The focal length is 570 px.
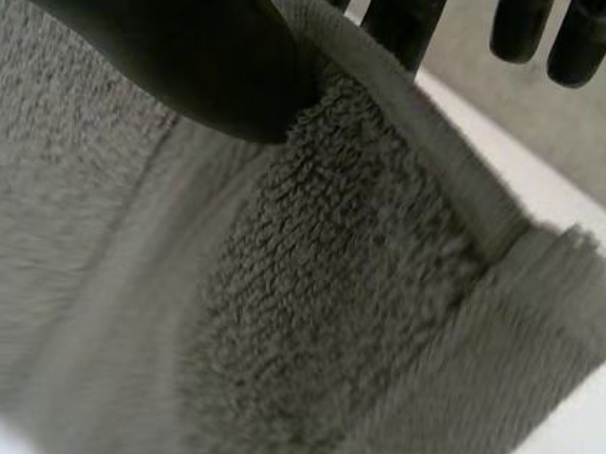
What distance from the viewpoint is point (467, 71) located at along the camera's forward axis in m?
0.658

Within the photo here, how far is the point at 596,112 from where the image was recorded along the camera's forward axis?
58.0 centimetres

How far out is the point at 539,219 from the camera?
0.548 metres

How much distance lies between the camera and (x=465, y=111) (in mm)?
646

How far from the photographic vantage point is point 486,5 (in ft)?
2.035

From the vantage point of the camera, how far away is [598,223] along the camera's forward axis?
1.893 ft

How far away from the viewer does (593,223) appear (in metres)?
0.575
